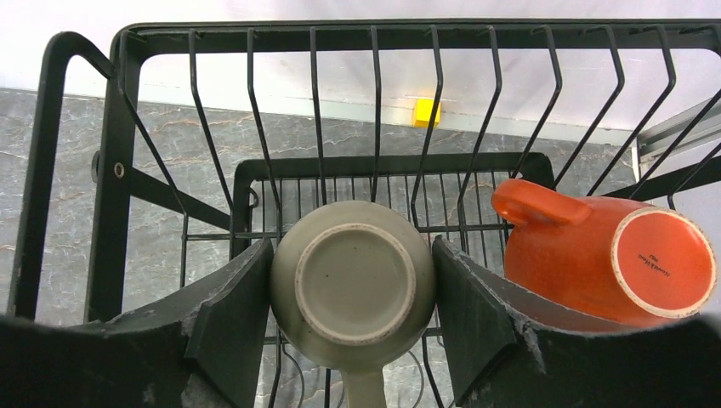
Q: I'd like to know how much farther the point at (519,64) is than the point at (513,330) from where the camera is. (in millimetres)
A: 260 mm, approximately.
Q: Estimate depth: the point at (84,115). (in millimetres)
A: Depth: 393 mm.
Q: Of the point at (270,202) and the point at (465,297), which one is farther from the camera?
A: The point at (270,202), by depth.
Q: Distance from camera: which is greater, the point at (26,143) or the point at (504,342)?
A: That would be the point at (26,143).
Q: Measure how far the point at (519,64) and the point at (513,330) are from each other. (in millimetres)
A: roughly 322 mm
